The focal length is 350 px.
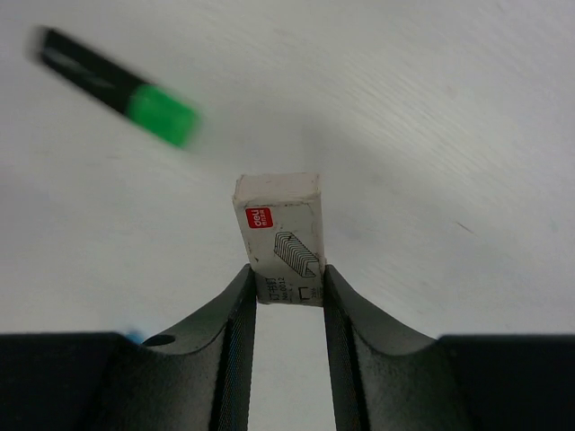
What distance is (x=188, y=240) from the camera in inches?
8.79

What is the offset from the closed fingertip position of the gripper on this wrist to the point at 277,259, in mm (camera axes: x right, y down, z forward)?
(-5, -4, -22)

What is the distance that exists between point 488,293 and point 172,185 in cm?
20.4

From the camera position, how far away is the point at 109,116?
7.98 inches

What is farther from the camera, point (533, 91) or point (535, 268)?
point (535, 268)

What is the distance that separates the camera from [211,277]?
0.23m

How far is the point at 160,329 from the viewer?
247mm

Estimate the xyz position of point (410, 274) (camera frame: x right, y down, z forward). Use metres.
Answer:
(0.071, 0.033, 0.217)

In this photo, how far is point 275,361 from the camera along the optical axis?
9.73 inches

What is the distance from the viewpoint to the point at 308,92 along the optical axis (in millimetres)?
189

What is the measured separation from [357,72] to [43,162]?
0.20m

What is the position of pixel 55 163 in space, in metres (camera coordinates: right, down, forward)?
(-0.148, -0.035, 0.215)

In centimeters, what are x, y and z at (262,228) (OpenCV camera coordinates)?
(-1.1, 0.3, 12.0)

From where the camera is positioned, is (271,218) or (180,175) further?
(180,175)

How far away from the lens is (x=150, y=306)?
24.2 centimetres

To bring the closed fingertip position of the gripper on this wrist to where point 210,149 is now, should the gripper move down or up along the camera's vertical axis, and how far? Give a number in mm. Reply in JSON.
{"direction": "up", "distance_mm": 59}

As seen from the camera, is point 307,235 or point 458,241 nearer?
point 307,235

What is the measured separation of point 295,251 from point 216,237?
108 mm

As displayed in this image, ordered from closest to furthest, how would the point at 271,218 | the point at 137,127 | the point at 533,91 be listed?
the point at 271,218 → the point at 533,91 → the point at 137,127

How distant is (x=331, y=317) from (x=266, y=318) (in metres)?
0.15

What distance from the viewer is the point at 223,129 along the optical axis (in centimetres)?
19.9

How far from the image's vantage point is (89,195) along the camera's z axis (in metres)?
0.22

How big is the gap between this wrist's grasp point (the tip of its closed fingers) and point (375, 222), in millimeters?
78

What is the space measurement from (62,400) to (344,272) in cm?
19.8

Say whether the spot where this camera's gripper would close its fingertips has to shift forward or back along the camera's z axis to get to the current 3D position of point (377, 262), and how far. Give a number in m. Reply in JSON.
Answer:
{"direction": "forward", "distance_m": 0.067}

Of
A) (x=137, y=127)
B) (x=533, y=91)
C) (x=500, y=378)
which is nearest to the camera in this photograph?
(x=500, y=378)

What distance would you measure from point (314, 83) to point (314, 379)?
19.5 cm
